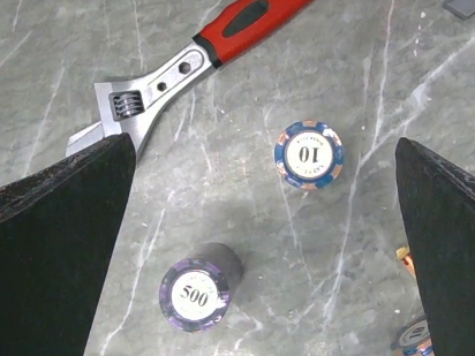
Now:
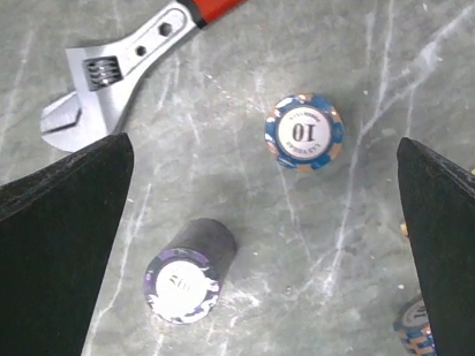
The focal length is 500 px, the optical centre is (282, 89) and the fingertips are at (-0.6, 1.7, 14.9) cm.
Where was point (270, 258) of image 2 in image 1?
[274, 282]
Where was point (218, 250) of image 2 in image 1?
[228, 267]
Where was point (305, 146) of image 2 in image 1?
[310, 167]
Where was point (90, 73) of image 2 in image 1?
[115, 105]
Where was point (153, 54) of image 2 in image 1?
[173, 90]
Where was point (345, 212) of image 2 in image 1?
[344, 238]
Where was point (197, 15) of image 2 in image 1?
[214, 56]
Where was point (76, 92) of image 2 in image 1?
[101, 122]
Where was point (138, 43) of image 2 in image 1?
[160, 79]
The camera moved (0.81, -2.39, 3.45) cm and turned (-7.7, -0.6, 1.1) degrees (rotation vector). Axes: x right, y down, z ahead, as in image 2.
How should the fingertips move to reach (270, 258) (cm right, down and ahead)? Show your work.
Same point in image 1: (274, 282)
Lens distortion: small
With the camera's turn undone = (274, 282) rotated by (7.7, 0.6, -1.1) degrees = (282, 208)
Disparity in y = 208 - 258 = -50 px
Pixels from centre = 208 - 89 = 119 px
Depth = (focal length × move down - pixels from centre × move ahead) / disparity = (500 × (-2.39) - 119 × 3.45) / (-50) = (-1195 - 410.55) / (-50) = -1605.55 / (-50) = 32.1 cm
Right of the camera = (x - centre x) × depth / focal length = (270 - 282) × 32.1 / 500 = -0.8 cm
Down from the camera = (y - centre y) × depth / focal length = (258 - 89) × 32.1 / 500 = 10.8 cm
From the fingertips = (right, down, depth) - fingertips = (-0.8, 10.8, 32.1) - (-0.6, 1.7, 14.9) = (-0.2, 9.1, 17.2) cm
Between the fingers? no
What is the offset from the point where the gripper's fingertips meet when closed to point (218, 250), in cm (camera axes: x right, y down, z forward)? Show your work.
Same point in image 1: (228, 267)
Lens distortion: small
With the camera's turn undone = (228, 267) rotated by (7.7, 0.6, -1.1) degrees = (238, 195)
Disparity in y = 195 - 250 = -55 px
Pixels from centre = 195 - 89 = 106 px
Depth = (focal length × move down - pixels from centre × move ahead) / disparity = (500 × (-2.39) - 106 × 3.45) / (-55) = (-1195 - 365.7) / (-55) = -1560.7 / (-55) = 28.4 cm
Right of the camera = (x - centre x) × depth / focal length = (218 - 282) × 28.4 / 500 = -3.6 cm
Down from the camera = (y - centre y) × depth / focal length = (250 - 89) × 28.4 / 500 = 9.1 cm
From the fingertips = (right, down, depth) - fingertips = (-3.6, 9.1, 28.4) - (-0.6, 1.7, 14.9) = (-3.0, 7.4, 13.5) cm
Between the fingers? no
